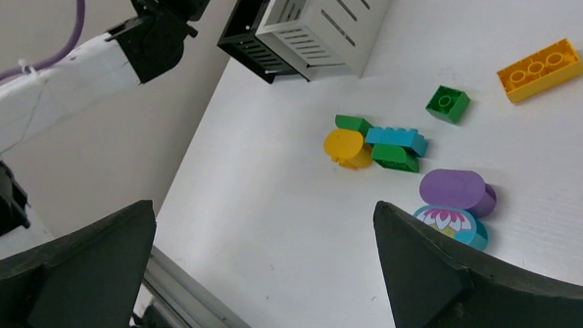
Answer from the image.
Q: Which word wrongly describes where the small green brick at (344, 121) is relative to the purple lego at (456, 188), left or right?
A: Right
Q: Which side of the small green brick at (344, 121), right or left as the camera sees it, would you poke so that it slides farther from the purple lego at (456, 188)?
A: Right
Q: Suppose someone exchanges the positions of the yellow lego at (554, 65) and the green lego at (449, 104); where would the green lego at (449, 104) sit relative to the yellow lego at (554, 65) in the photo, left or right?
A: Right
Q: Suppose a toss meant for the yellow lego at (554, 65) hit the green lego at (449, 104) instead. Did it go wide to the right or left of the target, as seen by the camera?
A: Left
